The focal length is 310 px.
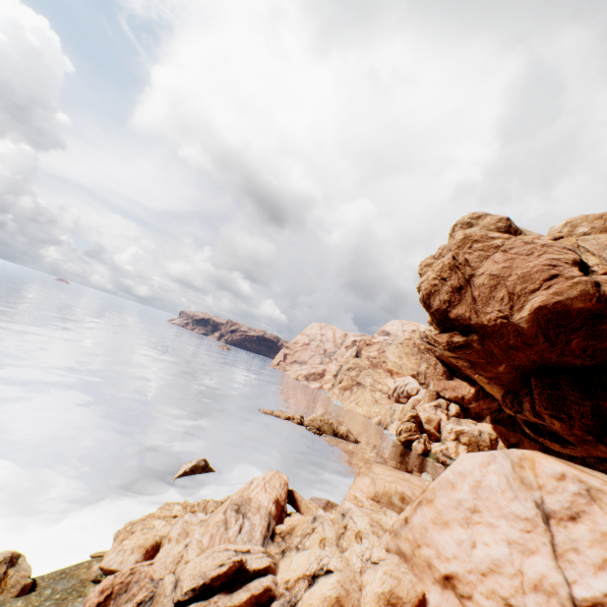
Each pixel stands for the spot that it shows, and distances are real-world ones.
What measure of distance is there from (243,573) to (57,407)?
27719 mm

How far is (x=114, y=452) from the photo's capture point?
78.7 ft

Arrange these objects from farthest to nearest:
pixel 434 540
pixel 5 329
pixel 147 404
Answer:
pixel 5 329 > pixel 147 404 > pixel 434 540

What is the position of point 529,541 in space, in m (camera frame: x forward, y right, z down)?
(7.62, 5.53, 5.82)

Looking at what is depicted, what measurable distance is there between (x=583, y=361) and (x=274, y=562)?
120ft

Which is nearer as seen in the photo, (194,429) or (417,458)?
(194,429)

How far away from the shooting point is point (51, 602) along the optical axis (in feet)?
37.1

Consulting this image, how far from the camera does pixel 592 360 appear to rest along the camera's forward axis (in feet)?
102

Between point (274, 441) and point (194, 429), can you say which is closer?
point (194, 429)

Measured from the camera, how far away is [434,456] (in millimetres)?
58046

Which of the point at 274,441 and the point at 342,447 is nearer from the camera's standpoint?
the point at 274,441

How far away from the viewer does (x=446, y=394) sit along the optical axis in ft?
229

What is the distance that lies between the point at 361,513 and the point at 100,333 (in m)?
83.0

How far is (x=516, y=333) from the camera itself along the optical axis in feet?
105

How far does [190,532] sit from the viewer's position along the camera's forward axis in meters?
12.7

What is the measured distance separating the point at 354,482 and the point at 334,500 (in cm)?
1753

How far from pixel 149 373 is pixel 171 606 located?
4949cm

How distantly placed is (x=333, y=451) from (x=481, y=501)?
37805 millimetres

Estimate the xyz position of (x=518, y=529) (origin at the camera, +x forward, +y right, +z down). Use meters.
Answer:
(7.82, 5.40, 5.67)

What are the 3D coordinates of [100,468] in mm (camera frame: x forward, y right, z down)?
(21230, -13540, 11079)

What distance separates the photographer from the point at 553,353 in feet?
105

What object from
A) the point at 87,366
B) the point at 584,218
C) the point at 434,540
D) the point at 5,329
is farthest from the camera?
the point at 5,329

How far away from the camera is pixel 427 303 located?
4175 centimetres
